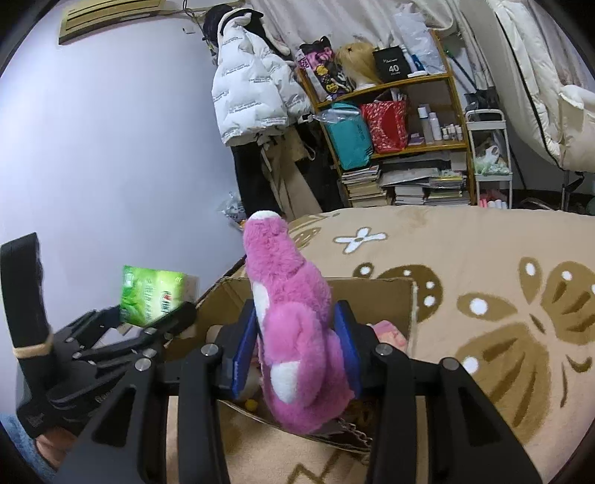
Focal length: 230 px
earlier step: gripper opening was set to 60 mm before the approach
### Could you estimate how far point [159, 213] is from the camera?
About 1040 mm

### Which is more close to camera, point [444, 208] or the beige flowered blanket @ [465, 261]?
The beige flowered blanket @ [465, 261]

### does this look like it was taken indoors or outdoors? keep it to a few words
indoors, in a room

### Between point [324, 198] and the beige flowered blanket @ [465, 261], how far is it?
About 1017 mm

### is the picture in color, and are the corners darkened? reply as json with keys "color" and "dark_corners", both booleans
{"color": true, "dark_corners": true}

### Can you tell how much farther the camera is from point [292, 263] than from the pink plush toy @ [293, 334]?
About 27 mm

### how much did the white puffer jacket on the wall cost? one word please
unknown

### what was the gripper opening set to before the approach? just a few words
60 mm

